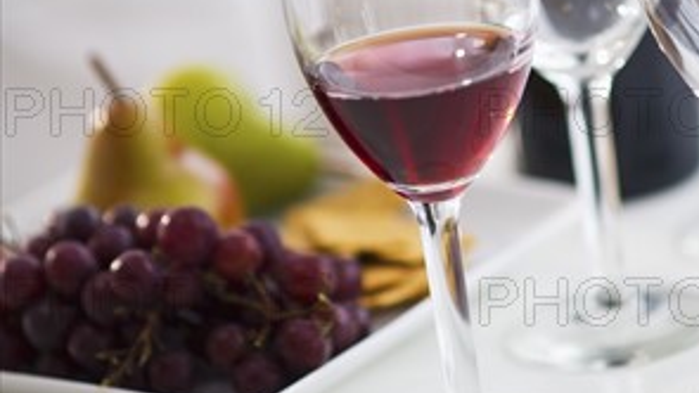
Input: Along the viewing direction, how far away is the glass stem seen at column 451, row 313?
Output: 961mm
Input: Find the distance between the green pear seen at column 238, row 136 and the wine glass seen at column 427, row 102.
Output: 269mm
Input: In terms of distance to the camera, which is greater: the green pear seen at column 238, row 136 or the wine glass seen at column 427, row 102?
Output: the green pear
